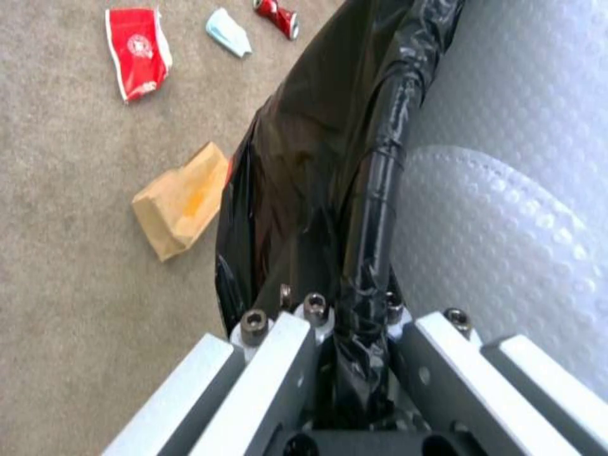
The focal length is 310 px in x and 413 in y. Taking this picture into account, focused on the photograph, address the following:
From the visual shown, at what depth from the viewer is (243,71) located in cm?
75.4

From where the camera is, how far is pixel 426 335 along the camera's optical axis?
0.081m

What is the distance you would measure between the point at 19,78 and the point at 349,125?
24.62 inches

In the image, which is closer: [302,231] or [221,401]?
[221,401]

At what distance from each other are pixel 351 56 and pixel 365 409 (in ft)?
0.276

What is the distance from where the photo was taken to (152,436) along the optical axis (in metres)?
0.060

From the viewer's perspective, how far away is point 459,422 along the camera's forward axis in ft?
0.235

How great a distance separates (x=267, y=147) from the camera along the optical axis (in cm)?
12.4

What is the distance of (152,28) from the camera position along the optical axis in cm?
60.1

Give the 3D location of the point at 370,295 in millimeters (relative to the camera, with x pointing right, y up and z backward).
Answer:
(18, -14, -85)

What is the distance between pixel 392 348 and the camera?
0.317ft

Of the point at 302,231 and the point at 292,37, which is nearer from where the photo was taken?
the point at 302,231

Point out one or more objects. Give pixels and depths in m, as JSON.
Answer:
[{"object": "red carton", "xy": [138, 52], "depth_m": 0.577}]

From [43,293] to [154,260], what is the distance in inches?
5.58

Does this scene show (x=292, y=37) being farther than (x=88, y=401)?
Yes

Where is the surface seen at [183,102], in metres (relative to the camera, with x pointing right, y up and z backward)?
(-0.244, 0.189, -0.635)

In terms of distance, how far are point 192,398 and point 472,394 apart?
6.1 centimetres

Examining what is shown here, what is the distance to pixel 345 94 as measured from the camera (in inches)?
4.20
